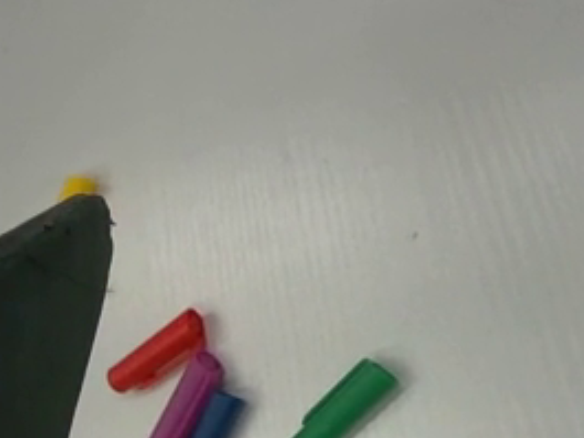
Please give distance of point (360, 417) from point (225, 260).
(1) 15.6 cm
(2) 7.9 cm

(2)

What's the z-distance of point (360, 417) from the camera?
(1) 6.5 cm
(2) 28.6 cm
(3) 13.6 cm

(2)

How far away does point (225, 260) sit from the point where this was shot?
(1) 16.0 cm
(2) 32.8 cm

(2)

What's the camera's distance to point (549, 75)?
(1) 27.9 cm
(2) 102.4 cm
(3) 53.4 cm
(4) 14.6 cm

(1)

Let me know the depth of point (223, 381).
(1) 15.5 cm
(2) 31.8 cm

(2)

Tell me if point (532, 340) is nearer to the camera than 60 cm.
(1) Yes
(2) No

(1)

